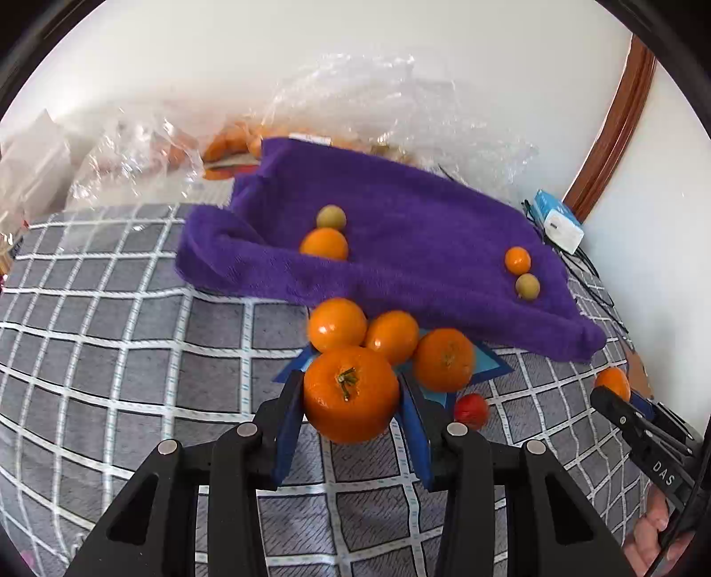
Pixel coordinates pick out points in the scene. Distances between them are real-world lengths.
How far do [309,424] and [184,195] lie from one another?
0.227 meters

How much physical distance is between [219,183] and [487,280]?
0.299m

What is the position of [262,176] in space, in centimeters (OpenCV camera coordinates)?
(-7.4, -11.0, 20.1)

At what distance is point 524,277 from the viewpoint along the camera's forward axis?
0.774ft

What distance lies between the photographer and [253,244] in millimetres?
150

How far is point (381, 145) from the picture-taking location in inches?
13.21

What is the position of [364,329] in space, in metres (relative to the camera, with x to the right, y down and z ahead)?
(0.008, 0.012, 0.153)

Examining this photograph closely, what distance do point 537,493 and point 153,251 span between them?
256 mm

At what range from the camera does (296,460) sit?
0.388ft

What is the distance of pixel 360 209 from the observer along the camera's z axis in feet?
0.854

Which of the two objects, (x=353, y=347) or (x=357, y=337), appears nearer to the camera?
(x=353, y=347)

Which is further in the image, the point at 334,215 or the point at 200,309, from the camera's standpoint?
the point at 334,215

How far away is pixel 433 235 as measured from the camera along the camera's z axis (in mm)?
265

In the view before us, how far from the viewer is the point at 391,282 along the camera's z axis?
0.539 ft

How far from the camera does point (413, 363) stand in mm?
158

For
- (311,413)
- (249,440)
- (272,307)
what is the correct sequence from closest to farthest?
1. (249,440)
2. (311,413)
3. (272,307)

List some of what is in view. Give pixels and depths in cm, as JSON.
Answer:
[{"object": "blue star", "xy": [489, 363], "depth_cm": 18.8}, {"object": "checked cloth", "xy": [133, 355], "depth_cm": 12.3}, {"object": "small red fruit", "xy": [470, 410], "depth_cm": 13.9}]

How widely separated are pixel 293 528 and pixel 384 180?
0.332m
